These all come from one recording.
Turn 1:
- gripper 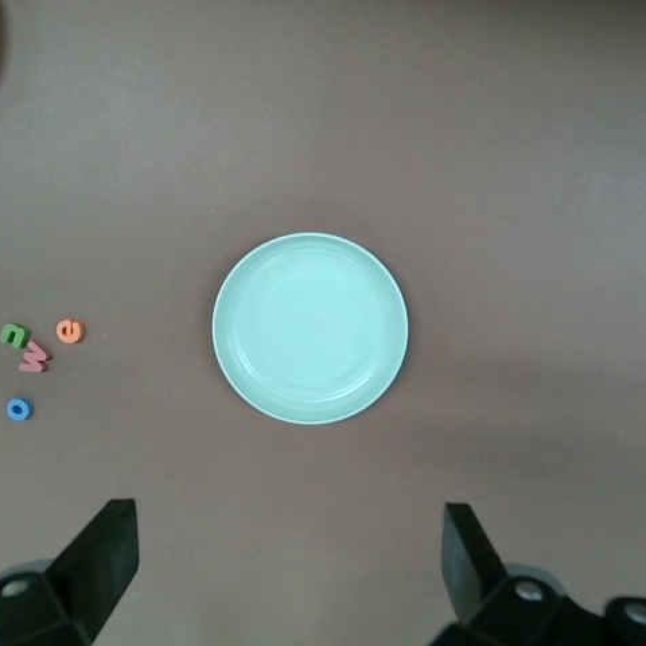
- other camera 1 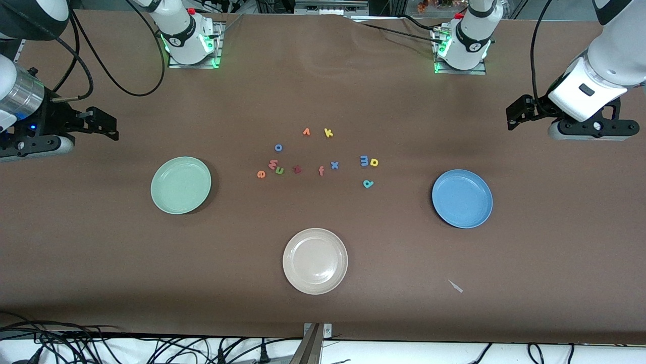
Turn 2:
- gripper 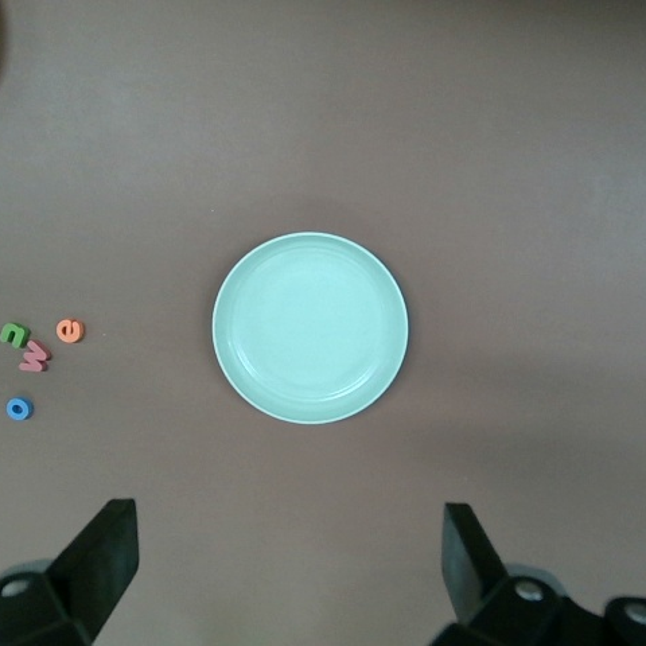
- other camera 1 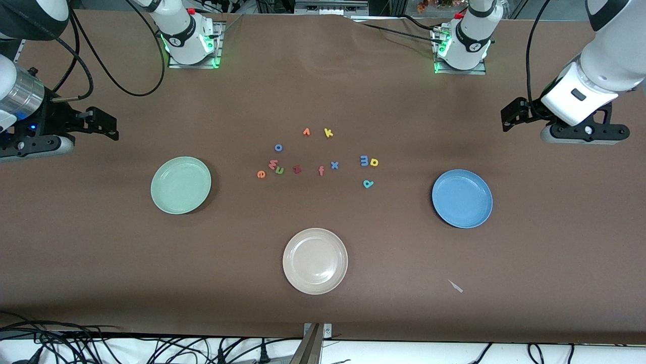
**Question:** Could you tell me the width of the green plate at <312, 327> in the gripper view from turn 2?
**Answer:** about 20.2 cm

